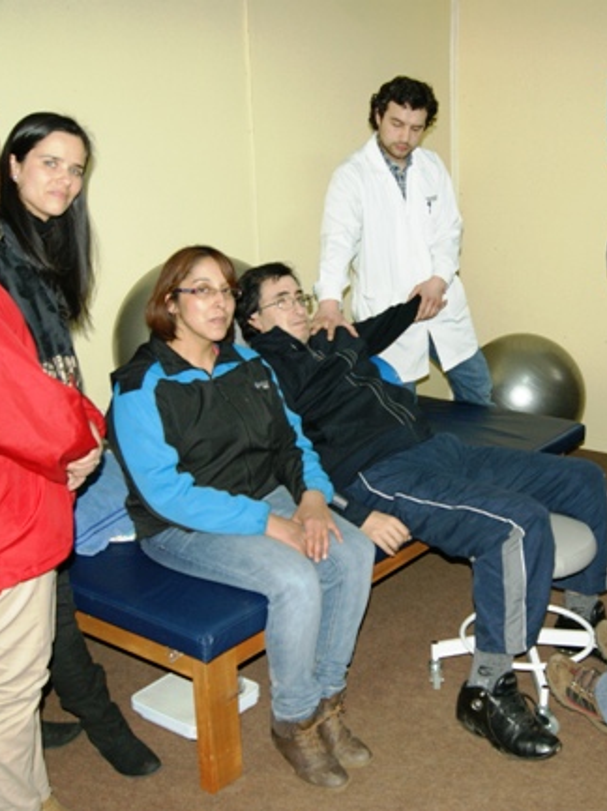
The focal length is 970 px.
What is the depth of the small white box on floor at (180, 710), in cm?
254.9
